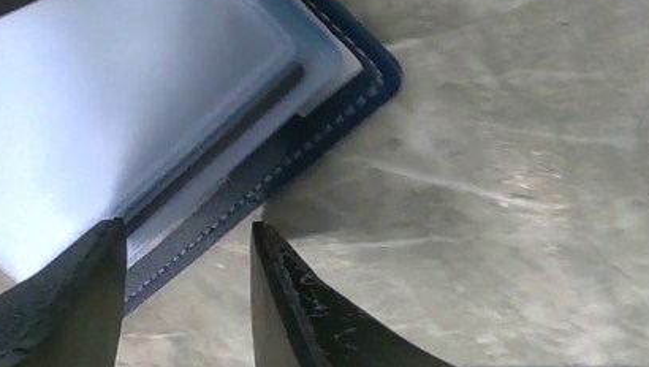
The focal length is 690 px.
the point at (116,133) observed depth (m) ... 0.137
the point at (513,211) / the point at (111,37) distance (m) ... 0.086
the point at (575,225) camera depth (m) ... 0.141
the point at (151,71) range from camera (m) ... 0.130
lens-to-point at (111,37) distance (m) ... 0.128
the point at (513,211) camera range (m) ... 0.142
